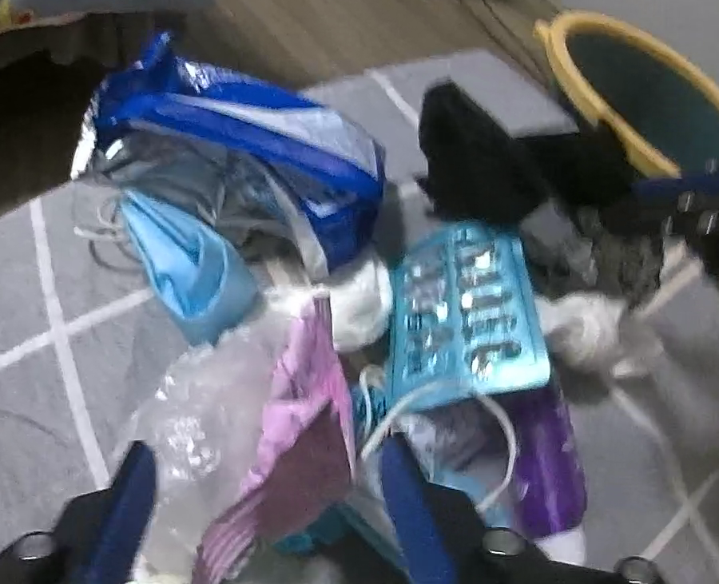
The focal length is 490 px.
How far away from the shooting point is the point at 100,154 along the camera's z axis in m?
0.191

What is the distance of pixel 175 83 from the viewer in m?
0.220

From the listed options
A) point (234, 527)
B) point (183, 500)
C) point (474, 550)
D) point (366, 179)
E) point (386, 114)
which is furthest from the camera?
point (386, 114)

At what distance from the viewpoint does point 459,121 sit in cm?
20.9

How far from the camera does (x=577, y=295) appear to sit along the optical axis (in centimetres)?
22.2

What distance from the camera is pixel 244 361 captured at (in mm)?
169

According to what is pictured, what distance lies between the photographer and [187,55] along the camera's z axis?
70.5 cm

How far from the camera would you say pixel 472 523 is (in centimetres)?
8.4

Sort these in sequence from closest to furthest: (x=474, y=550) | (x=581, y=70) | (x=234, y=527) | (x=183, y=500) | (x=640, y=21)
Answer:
(x=474, y=550)
(x=234, y=527)
(x=183, y=500)
(x=581, y=70)
(x=640, y=21)

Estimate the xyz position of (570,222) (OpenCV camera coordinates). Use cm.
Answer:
(9.5, -3.1, 20.4)

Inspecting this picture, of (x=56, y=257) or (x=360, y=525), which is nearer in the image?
(x=360, y=525)

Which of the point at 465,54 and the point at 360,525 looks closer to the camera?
the point at 360,525

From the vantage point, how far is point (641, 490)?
0.690 feet

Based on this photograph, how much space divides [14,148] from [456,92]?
0.660m

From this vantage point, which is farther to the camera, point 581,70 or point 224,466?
point 581,70

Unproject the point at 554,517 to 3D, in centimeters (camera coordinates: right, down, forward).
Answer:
(8.6, 9.2, 18.2)

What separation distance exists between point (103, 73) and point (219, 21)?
0.237 metres

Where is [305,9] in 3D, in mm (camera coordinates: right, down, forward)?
(-79, -531, 815)

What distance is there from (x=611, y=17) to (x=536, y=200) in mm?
844

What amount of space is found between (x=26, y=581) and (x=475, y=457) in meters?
0.192

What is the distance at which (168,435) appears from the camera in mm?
144

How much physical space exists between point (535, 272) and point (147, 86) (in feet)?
0.672

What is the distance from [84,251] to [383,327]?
16.5cm
